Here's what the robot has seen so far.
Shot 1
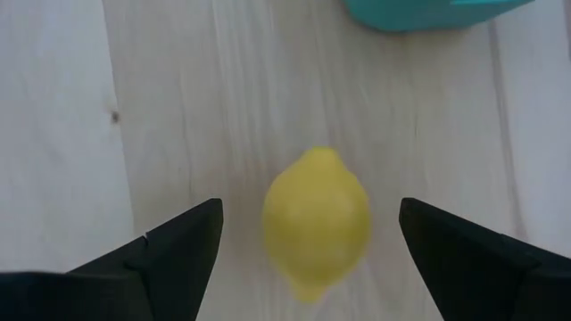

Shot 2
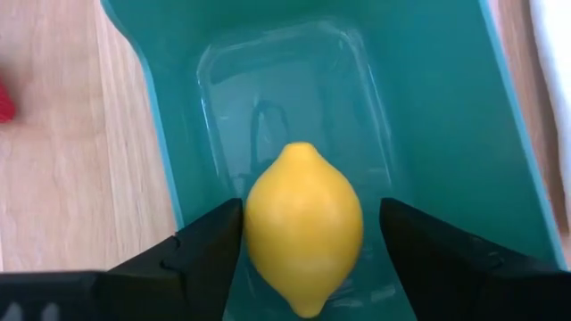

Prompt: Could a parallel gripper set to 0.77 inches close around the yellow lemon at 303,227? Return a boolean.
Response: false

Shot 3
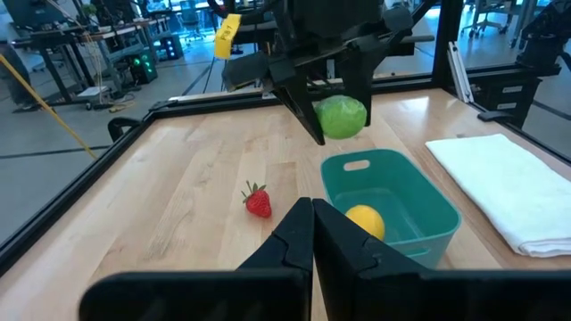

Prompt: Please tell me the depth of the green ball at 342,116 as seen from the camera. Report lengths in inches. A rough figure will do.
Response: I'd estimate 10 inches.

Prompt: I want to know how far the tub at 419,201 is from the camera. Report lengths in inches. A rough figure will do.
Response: Around 12 inches.

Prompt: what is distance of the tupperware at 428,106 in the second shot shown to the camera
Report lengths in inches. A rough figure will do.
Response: I'd say 4 inches.

